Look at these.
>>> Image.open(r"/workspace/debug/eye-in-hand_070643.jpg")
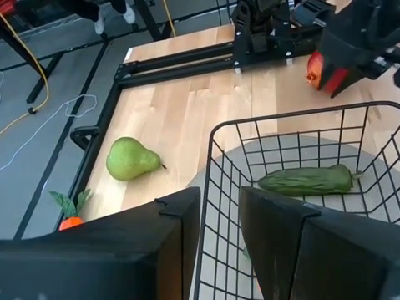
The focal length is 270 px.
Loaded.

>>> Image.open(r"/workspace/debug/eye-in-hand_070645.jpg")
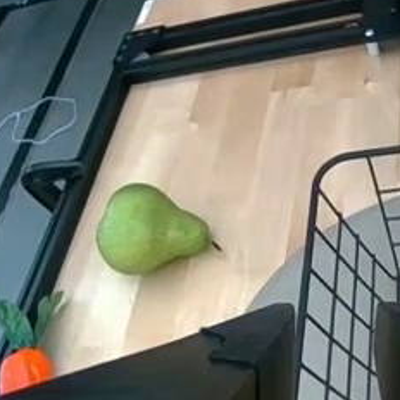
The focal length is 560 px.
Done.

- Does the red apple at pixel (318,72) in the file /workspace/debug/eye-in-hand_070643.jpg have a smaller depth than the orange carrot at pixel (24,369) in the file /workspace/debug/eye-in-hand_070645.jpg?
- yes
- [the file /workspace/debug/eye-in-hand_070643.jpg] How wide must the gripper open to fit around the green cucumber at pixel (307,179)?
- approximately 4.2 cm
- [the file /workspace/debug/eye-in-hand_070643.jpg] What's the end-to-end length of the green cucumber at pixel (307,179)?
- approximately 14.2 cm
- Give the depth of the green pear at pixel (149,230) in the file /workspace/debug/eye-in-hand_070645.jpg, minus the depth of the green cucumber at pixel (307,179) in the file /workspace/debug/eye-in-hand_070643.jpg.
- 11.0 cm
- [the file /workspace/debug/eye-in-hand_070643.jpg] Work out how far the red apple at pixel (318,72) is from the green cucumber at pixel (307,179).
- approximately 16.7 cm
